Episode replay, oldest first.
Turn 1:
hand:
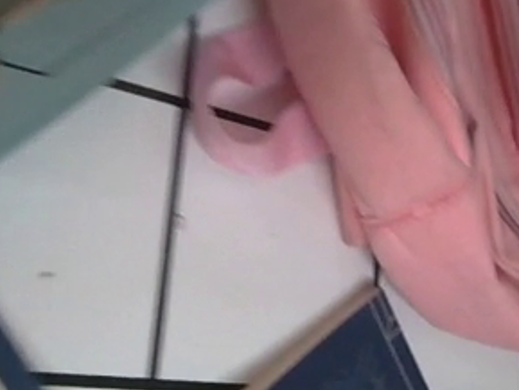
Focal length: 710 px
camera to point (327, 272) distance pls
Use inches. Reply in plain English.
The camera is 11.5 inches from point (327, 272).
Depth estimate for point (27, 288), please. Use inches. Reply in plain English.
Approximately 8.7 inches.
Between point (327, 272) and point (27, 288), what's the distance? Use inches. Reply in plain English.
About 4.8 inches apart.
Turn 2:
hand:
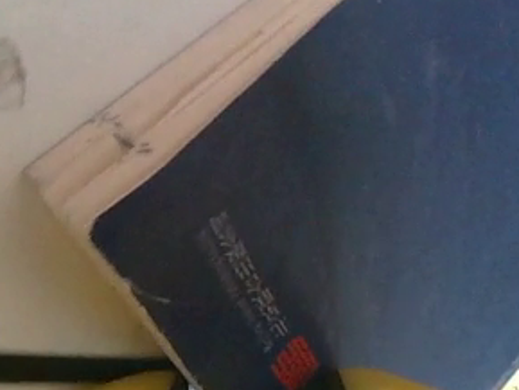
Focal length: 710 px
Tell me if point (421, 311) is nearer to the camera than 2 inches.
no
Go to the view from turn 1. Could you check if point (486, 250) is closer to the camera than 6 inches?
no
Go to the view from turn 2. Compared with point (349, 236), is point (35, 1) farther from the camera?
no
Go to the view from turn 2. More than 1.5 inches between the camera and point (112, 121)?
yes
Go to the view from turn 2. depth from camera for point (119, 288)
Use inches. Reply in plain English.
Point (119, 288) sits about 3.0 inches away.
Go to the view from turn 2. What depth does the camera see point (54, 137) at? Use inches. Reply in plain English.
About 2.9 inches.
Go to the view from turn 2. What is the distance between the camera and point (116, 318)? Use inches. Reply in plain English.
3.4 inches, roughly.
